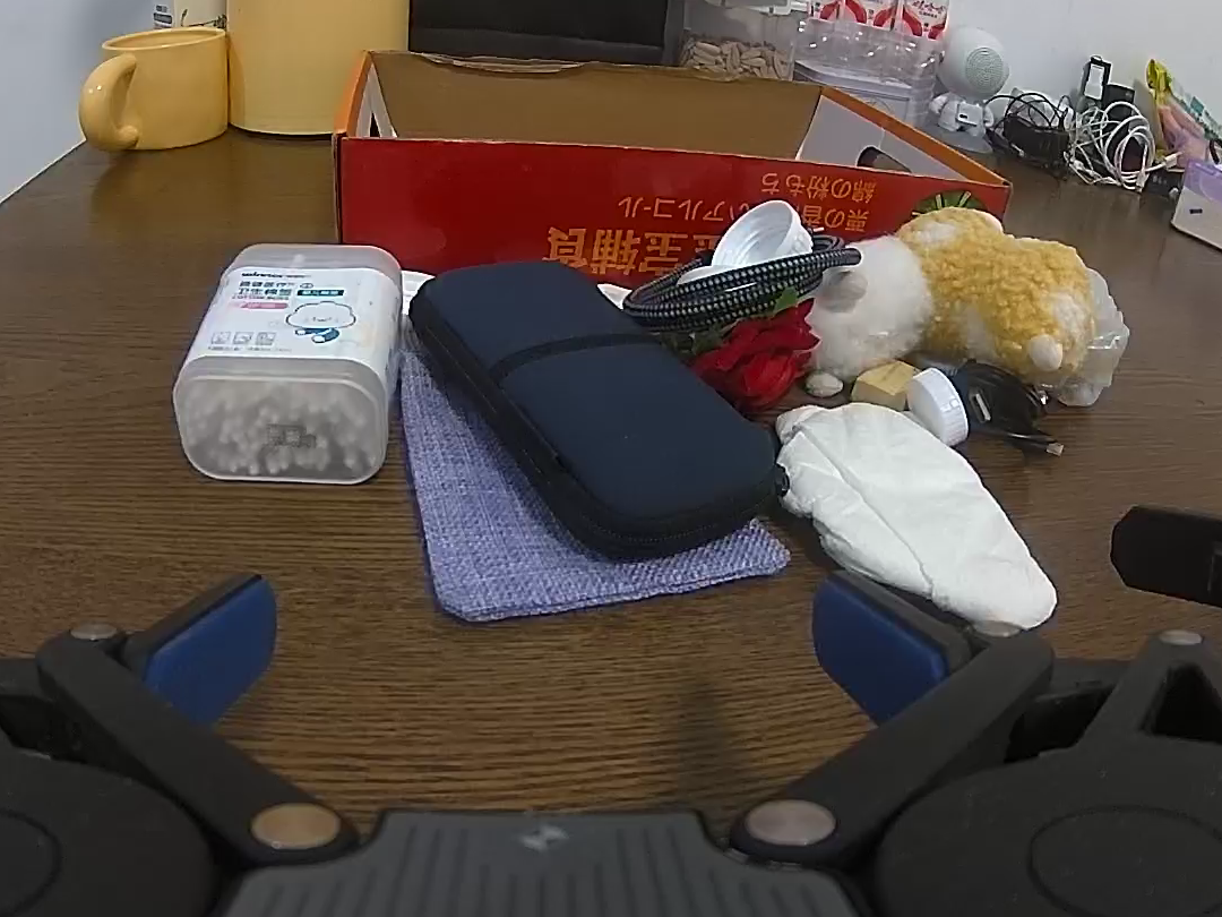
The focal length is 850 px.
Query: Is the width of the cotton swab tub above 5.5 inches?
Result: No.
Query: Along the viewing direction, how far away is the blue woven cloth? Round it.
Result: 9 inches.
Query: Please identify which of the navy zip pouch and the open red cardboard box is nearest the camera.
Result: The navy zip pouch.
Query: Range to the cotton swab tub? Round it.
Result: 9 inches.
